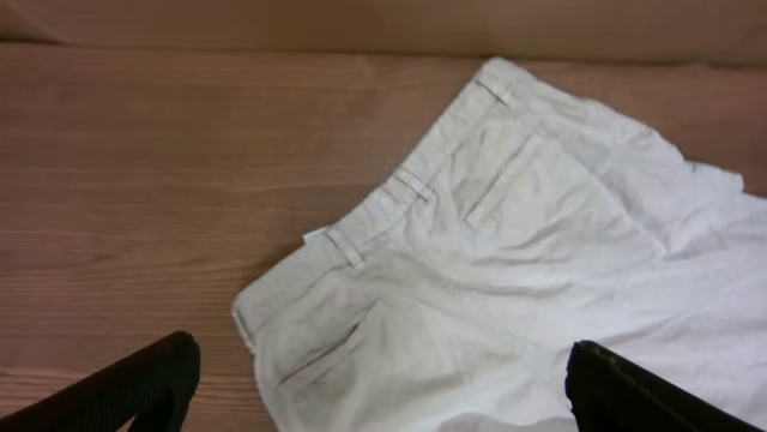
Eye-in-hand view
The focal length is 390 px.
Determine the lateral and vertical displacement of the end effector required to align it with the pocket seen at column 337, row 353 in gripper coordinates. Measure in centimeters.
To center the pocket seen at column 337, row 353 on the tool axis, the gripper moves 5 centimeters left and 24 centimeters down.
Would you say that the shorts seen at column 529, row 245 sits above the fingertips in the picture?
Yes.
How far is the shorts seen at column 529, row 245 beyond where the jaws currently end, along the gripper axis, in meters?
I'd say 0.31 meters.
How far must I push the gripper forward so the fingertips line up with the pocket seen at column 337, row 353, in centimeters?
24 centimeters.
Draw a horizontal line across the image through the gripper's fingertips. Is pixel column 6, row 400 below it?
Yes.
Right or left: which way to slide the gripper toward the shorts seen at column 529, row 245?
I'd say right.
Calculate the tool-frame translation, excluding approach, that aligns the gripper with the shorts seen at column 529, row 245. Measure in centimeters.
The gripper should go 16 centimeters right and 15 centimeters down.
